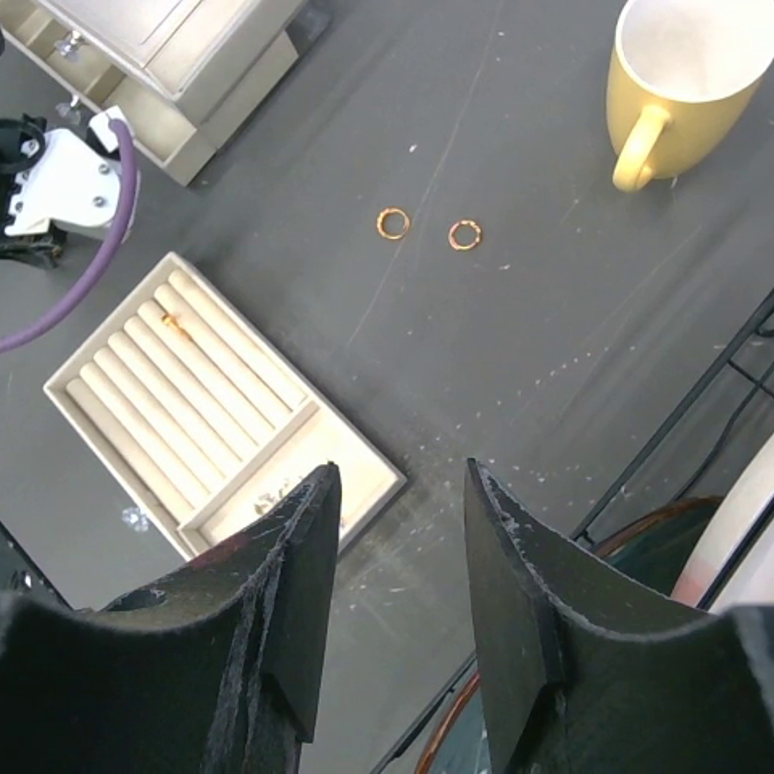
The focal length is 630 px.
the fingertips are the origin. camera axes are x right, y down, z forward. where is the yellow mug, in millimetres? (170, -221, 229)
